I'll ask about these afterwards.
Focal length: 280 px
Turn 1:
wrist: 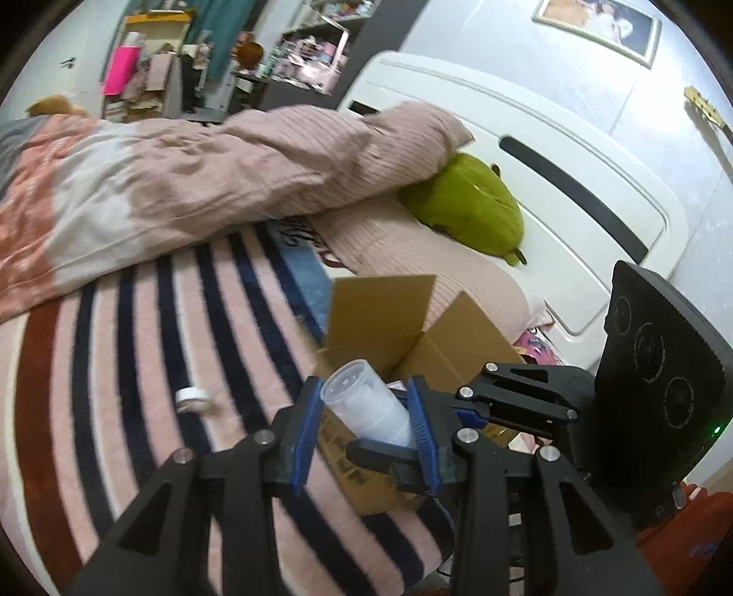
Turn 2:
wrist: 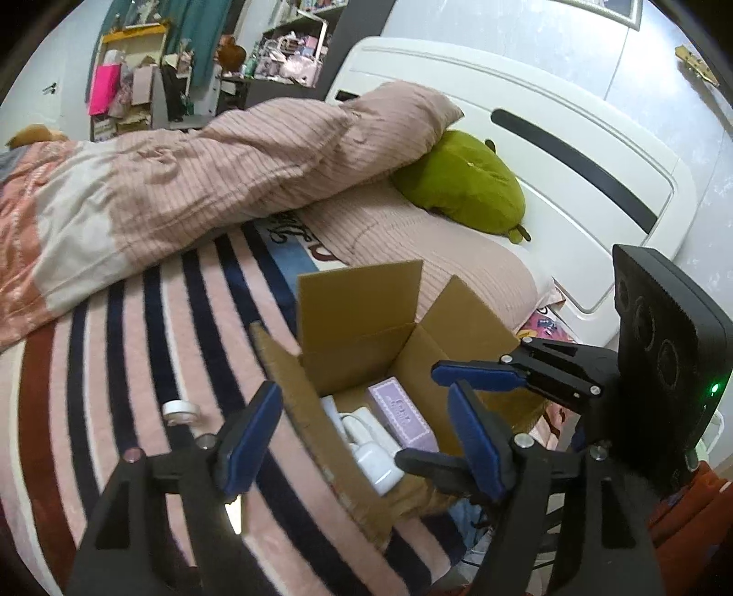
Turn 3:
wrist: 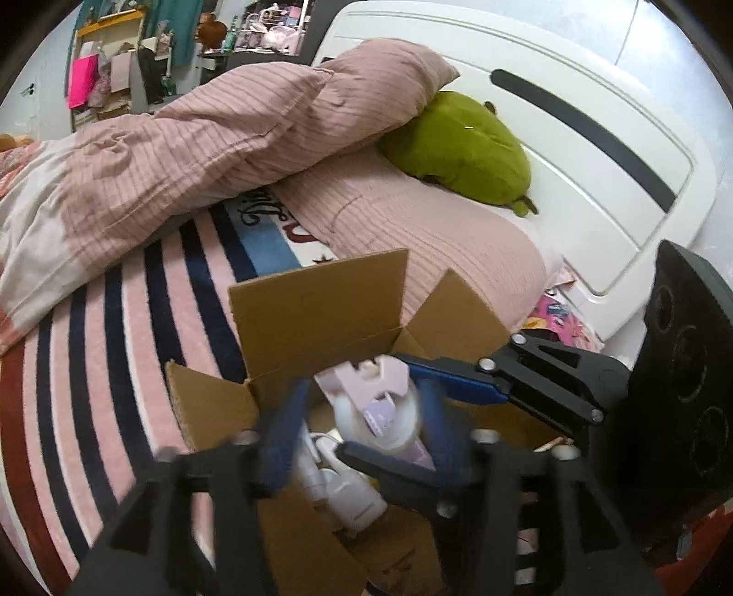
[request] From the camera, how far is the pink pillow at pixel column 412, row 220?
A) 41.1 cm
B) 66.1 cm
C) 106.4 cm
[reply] A) 41.1 cm
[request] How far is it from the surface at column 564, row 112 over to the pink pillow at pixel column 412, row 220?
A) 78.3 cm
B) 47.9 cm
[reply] B) 47.9 cm
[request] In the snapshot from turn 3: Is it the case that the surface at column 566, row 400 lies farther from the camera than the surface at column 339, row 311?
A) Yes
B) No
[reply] B) No
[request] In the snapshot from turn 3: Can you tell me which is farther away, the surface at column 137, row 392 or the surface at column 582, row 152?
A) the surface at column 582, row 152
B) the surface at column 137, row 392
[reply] A) the surface at column 582, row 152
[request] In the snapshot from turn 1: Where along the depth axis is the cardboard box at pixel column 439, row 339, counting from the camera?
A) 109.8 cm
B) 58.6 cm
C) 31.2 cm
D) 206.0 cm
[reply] C) 31.2 cm
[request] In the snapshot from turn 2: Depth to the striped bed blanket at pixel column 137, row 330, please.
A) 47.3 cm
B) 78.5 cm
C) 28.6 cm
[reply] C) 28.6 cm
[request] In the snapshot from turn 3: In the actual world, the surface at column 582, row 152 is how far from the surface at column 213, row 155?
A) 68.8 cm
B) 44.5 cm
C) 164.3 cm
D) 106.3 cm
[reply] A) 68.8 cm
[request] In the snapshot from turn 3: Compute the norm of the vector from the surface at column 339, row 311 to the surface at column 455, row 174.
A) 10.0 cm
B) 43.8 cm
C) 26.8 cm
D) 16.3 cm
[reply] B) 43.8 cm
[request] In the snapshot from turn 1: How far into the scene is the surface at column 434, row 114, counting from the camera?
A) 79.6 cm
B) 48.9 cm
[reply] B) 48.9 cm
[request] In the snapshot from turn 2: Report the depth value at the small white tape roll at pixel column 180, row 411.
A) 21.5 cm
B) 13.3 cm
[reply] A) 21.5 cm
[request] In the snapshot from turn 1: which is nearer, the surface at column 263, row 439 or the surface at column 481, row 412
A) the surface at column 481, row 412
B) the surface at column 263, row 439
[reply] B) the surface at column 263, row 439
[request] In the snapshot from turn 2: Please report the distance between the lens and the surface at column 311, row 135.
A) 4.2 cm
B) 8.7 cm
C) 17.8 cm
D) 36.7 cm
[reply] D) 36.7 cm
